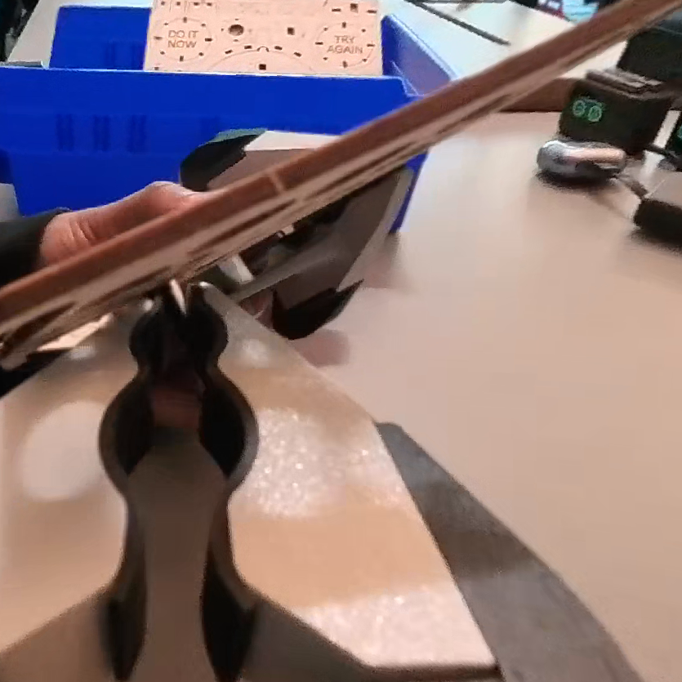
Give the depth of pixel <336, 44> relative to the camera.
=> 54.3 cm
Who's farther from the camera here, the pale perforated wooden panel at <260, 44> or the bench at <583, 375>?
=> the pale perforated wooden panel
Checking: how far is pixel <441, 485> from my camera right now?
=> 8.9 cm
Please verify whether the lens is less than 90 cm from the blue bin at <116, 129>. True or false?
=> true
Estimate how far from the lens pixel <603, 514> is.
=> 28.9 cm
